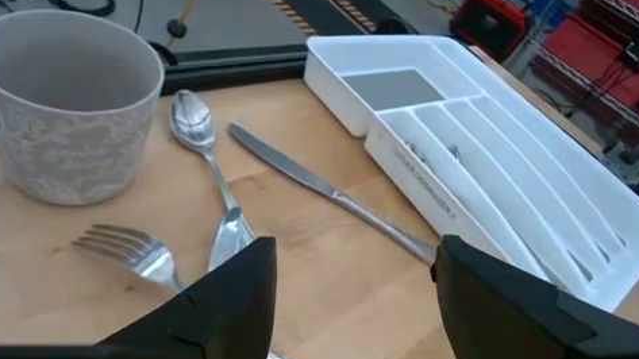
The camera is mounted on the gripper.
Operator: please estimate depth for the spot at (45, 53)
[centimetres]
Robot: 28 centimetres.
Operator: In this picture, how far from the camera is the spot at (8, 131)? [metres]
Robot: Around 0.24 metres.
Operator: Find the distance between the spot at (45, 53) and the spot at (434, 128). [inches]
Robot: Estimated: 16 inches.
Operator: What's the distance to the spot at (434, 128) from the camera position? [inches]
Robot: Its depth is about 21 inches.
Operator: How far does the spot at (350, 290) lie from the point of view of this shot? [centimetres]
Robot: Close to 34 centimetres.
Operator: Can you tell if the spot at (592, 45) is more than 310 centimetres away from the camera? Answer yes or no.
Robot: no
